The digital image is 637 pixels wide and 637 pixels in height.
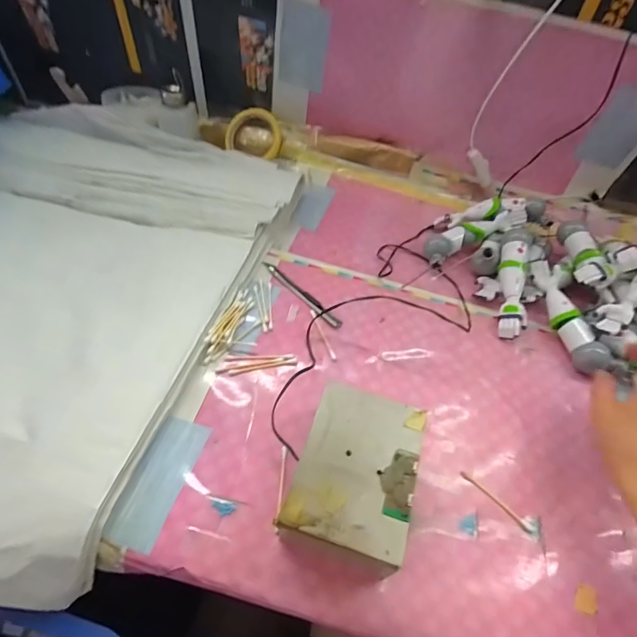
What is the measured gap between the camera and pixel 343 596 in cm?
31.0

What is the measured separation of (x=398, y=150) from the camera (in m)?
0.639

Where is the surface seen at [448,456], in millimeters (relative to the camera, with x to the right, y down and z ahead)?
(124, 132, 383)

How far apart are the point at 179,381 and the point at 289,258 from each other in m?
0.219

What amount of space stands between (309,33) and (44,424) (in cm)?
58.5

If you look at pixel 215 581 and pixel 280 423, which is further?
pixel 280 423

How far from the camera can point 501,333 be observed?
47.1cm

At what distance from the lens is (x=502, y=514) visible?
0.354m

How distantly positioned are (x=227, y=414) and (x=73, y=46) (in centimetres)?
71.7

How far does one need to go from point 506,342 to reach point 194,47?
632 mm

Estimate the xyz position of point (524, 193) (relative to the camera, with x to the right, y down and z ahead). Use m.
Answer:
(0.320, -0.194, 0.624)

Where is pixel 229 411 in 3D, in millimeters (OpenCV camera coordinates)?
(-86, 91, 393)

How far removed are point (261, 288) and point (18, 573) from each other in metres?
0.334

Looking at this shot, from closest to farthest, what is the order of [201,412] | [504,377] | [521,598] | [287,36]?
[521,598], [201,412], [504,377], [287,36]

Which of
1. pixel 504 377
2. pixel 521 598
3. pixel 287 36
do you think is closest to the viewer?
pixel 521 598

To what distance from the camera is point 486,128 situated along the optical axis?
1.891 feet

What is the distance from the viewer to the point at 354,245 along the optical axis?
562 mm

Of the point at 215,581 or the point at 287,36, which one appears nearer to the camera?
the point at 215,581

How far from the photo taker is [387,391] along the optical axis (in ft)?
1.395

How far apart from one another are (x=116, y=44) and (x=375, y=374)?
2.474 feet

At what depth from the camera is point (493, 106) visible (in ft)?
1.823

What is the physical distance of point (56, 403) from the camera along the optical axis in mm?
375

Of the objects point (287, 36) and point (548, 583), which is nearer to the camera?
point (548, 583)
